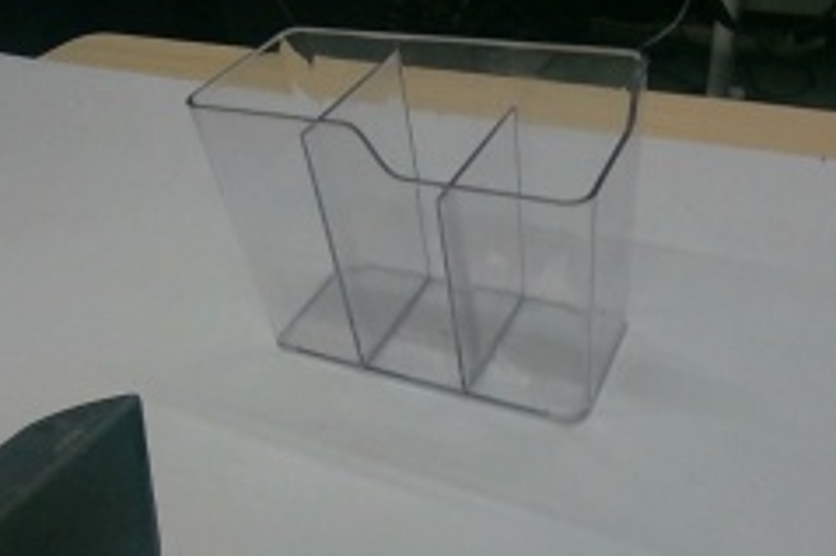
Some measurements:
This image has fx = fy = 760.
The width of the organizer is 13.3 centimetres.
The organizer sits 26.9 centimetres from the camera.
